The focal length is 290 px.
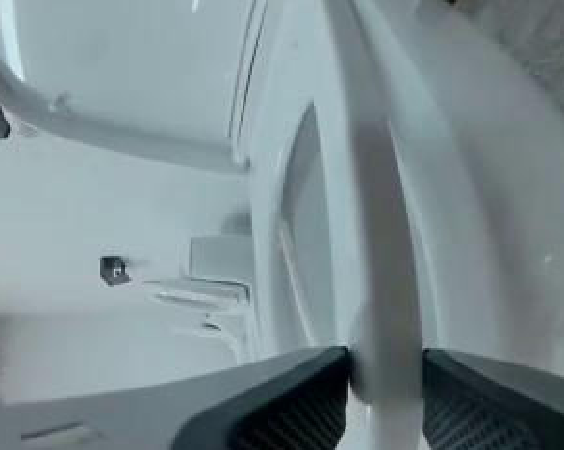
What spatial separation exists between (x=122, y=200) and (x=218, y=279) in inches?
18.75

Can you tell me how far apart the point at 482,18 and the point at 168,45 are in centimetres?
65.0

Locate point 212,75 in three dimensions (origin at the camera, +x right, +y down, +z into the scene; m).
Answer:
(-0.117, -0.226, 0.439)

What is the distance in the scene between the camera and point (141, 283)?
1.942 metres

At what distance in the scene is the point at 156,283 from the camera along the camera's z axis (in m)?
1.181

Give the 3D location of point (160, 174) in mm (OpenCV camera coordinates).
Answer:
(-426, -170, 1041)

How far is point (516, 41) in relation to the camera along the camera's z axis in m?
0.399

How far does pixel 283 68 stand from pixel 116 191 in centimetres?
97.3

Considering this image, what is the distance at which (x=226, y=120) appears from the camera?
1.675 ft

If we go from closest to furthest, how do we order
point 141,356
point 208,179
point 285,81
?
1. point 285,81
2. point 208,179
3. point 141,356

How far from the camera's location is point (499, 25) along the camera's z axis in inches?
16.95

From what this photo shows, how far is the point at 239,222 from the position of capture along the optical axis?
1431 mm

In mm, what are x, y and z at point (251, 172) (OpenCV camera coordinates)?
(-55, -91, 519)

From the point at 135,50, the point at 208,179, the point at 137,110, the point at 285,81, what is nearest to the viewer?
the point at 285,81

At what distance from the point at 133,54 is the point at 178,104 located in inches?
4.22

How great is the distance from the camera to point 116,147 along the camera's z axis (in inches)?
20.25

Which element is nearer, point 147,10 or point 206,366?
point 147,10

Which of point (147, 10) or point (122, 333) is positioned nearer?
point (147, 10)

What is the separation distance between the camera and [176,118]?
51.1 centimetres

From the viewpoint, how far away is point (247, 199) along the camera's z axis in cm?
126.3

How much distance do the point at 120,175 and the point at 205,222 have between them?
448 millimetres

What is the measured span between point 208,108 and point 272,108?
16.2cm

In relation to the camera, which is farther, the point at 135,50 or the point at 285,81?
the point at 135,50
